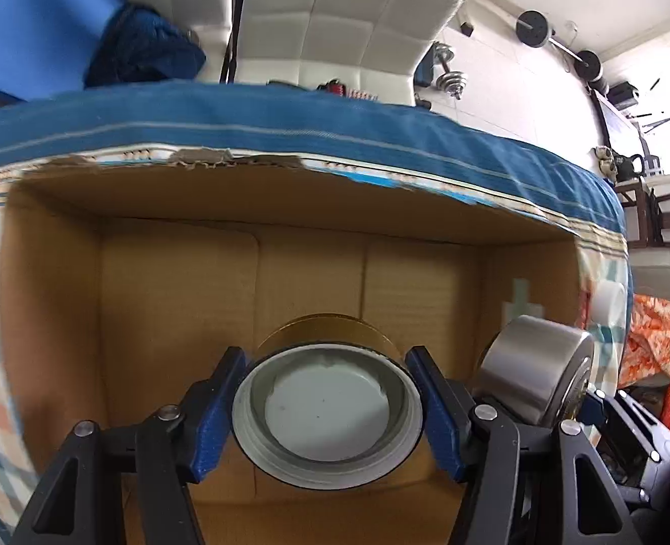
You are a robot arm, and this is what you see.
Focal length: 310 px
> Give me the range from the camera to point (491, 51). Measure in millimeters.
1229 millimeters
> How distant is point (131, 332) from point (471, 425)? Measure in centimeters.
21.2 centimeters
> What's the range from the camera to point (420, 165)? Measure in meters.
0.243 meters
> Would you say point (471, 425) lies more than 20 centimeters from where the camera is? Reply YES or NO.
NO
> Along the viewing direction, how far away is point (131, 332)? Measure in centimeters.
18.2 centimeters
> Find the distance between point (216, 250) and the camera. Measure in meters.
0.200 meters
